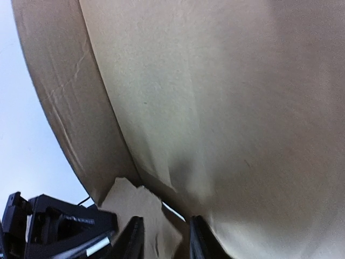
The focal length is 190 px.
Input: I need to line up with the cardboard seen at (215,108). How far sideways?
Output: right by 16mm
